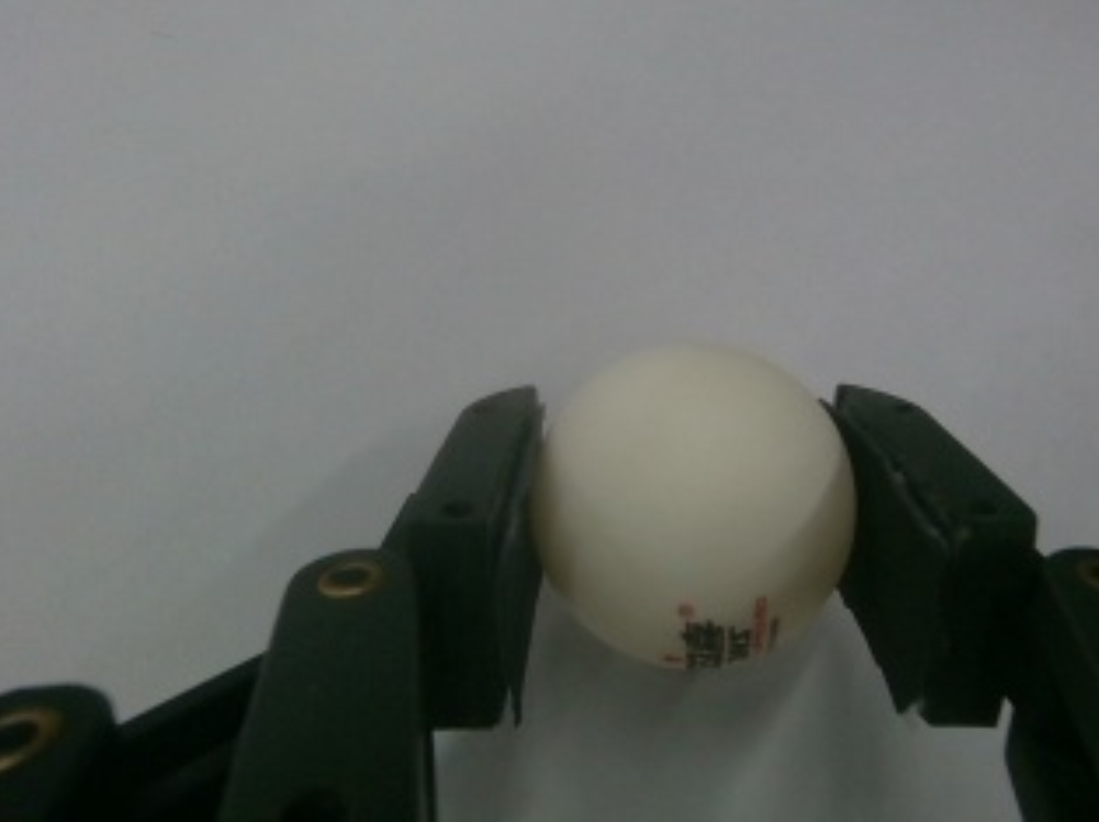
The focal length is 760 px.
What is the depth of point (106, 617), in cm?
10.3
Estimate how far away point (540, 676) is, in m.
0.106
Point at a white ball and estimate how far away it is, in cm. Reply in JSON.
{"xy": [691, 498], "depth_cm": 6.8}
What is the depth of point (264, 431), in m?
0.121
